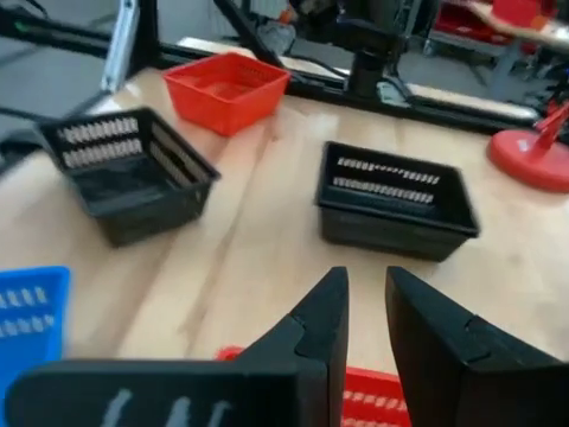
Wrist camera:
Relative to the gripper, the blue basket at pixel [7, 304] is on the left.
Counting only the direction the gripper points, the blue basket at pixel [7, 304] is ahead of the jaw tips by 10.4 centimetres.
